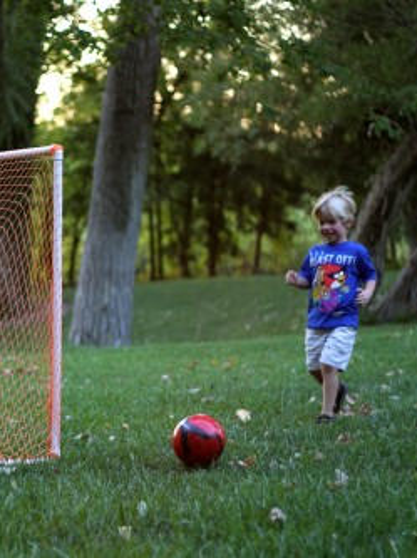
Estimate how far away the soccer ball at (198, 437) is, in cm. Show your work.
Endpoints: (171, 441), (226, 441)
Actual size ≈ 29.8 cm
Size in the image = 226 - 171 = 55 px
Focal length ≈ 940 px
Depth = focal length × actual size / size in the image = 940 × 29.8 / 55 = 509.3 cm
